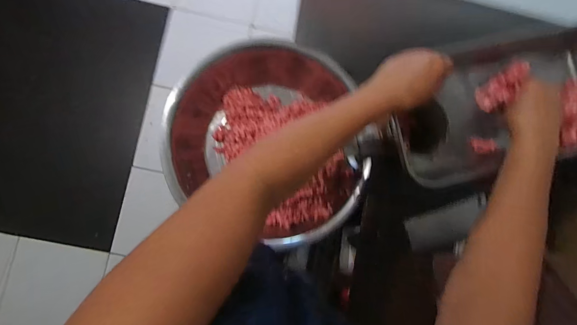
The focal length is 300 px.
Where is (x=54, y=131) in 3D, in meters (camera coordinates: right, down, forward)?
(-1.372, -0.180, 1.784)

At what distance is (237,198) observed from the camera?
0.295 metres

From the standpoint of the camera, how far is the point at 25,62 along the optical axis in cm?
170.1

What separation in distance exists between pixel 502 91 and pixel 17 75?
2.213 meters

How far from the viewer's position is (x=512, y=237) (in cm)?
37.5

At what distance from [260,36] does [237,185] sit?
1.430 meters

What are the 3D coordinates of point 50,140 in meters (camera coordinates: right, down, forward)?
(-1.385, -0.130, 1.774)

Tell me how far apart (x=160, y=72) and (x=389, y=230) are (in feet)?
4.170

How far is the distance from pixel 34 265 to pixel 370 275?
1.688 m

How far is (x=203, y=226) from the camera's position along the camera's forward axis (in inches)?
10.22

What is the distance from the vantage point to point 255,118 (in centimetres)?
95.9

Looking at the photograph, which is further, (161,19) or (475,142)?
(161,19)

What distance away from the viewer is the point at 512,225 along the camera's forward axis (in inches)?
15.00

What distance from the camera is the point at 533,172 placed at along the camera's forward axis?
0.402 m

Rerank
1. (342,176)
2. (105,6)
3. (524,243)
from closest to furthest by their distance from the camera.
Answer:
(524,243) < (342,176) < (105,6)

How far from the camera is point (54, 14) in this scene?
169.1 centimetres

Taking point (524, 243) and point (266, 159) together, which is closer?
point (266, 159)

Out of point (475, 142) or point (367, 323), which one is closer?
point (475, 142)

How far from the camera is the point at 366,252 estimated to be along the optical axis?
2.406 feet

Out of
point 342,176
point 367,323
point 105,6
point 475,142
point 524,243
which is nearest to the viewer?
point 524,243

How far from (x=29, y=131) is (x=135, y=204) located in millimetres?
897

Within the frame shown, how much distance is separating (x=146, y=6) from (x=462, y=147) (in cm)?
148.5

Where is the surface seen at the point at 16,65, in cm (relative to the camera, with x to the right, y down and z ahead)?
(-149.4, -53.3, 167.6)
